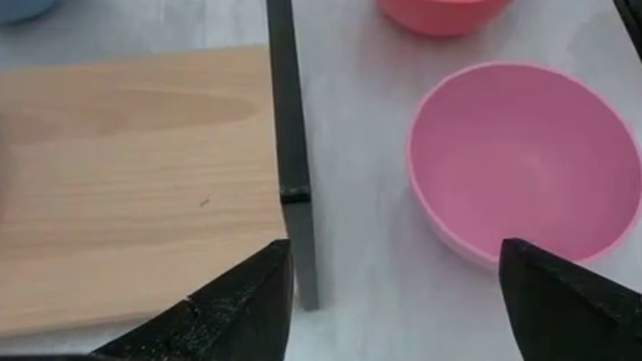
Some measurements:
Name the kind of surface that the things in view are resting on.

A pale grey, flat surface

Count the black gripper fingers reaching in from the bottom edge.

Two fingers

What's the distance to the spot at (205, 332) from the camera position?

Around 6.5 cm.

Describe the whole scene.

A pink bowl sits on the right, with part of a coral-coloured bowl above it and the edge of a blue object at the top left. A light wooden board lies on the left, with a long dark bar along its right side. Black gripper fingers reach in from the bottom of the view.

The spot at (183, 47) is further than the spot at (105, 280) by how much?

Around 13.0 cm.

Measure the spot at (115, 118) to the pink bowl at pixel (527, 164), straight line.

Around 30.9 cm.

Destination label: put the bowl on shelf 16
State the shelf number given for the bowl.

The bowl should go on shelf 16.

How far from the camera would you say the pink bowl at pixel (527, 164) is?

Around 35.2 cm.

